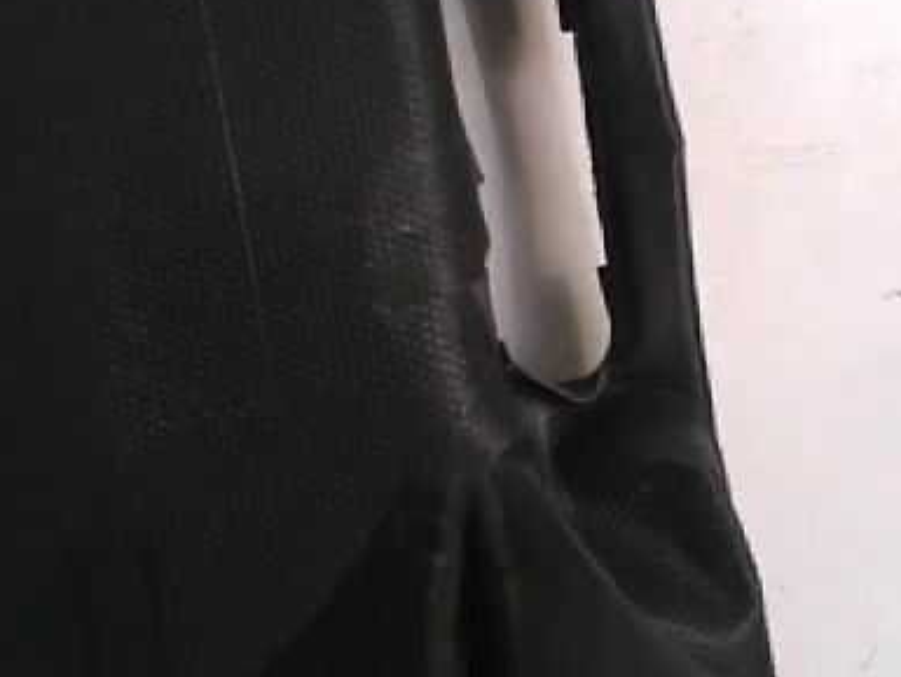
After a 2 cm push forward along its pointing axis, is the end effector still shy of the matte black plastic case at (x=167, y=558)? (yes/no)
yes

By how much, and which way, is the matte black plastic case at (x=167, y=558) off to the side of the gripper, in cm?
left 4.7 cm

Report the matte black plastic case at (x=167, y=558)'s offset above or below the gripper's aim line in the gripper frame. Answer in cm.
down 2.9 cm

